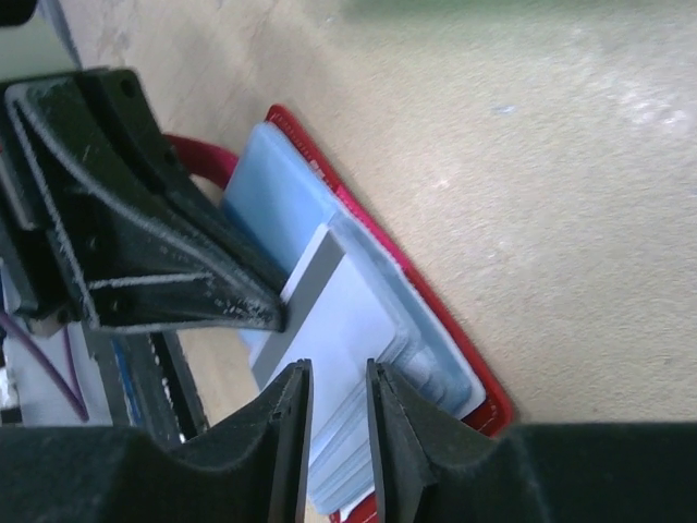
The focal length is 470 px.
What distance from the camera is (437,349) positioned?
5.82 inches

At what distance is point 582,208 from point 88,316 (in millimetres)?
185

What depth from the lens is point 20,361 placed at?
2.319ft

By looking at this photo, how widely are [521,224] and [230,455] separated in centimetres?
10.0

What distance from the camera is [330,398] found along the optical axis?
17.5 centimetres

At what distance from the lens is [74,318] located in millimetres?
196

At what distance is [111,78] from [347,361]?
143 mm

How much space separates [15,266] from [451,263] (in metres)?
0.162

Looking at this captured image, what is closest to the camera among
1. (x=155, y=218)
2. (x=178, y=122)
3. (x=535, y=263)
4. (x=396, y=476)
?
(x=396, y=476)

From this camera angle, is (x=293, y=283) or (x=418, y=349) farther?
(x=293, y=283)

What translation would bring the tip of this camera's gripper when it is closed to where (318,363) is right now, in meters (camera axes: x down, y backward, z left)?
(0.010, -0.032, 0.009)

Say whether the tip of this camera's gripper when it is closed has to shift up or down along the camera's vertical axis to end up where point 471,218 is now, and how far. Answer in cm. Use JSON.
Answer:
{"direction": "up", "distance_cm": 4.1}

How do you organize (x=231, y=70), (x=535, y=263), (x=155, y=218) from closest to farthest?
(x=535, y=263)
(x=155, y=218)
(x=231, y=70)

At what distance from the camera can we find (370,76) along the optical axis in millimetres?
174

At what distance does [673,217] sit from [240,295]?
14.4 cm

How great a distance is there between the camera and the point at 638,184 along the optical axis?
11.2 cm

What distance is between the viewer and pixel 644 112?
0.111 metres

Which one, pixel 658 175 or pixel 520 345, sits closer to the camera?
pixel 658 175

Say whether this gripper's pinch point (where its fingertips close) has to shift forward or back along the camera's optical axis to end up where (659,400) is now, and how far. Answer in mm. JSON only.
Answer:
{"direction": "back", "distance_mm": 37}

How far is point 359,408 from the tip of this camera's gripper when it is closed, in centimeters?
2.9

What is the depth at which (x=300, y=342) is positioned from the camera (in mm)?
187

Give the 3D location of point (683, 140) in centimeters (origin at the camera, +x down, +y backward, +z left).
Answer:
(-2.7, -10.6, -7.5)

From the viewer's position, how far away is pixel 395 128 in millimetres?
166

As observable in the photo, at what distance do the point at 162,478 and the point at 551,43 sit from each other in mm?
135

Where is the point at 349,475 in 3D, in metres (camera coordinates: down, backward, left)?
(0.079, -0.172, 0.000)

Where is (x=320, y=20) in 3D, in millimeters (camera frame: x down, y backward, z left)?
(-98, -193, 11)

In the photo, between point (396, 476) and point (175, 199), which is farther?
point (175, 199)
